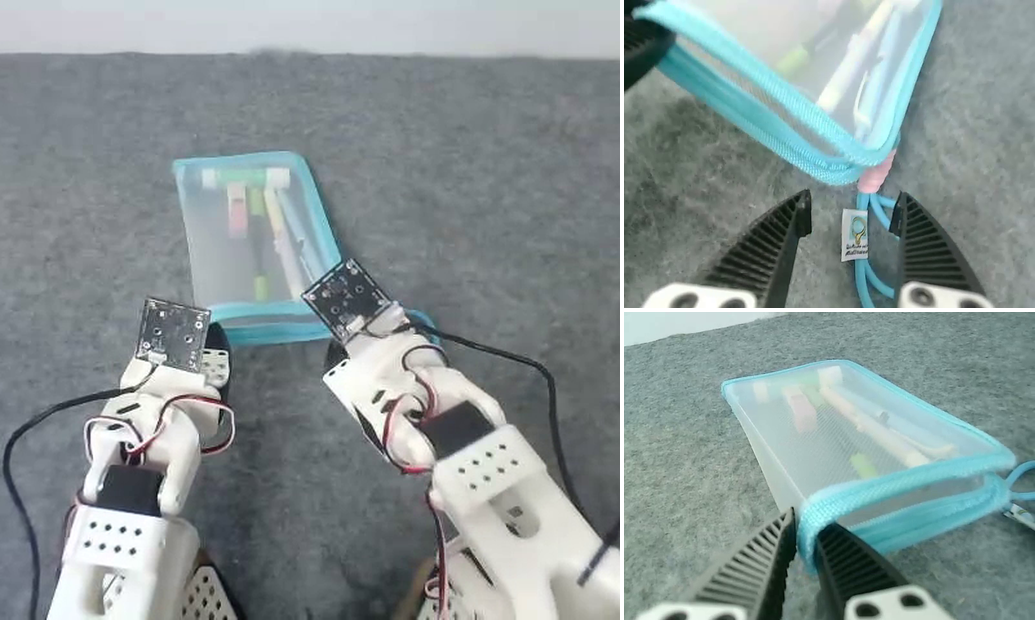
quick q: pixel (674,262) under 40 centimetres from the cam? Yes.
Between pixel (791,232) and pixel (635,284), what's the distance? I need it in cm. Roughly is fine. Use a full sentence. The vector from pixel (791,232) to pixel (635,284) has a length of 11 centimetres.
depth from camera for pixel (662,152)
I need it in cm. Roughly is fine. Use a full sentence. The range from the camera to pixel (662,152) is 18 centimetres.
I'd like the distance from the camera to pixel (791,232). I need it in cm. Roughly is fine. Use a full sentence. In camera coordinates, pixel (791,232) has a depth of 11 centimetres.
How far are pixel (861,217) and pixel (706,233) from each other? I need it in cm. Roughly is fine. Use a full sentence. Between pixel (861,217) and pixel (706,233), the distance is 9 centimetres.
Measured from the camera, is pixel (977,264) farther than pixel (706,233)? Yes.
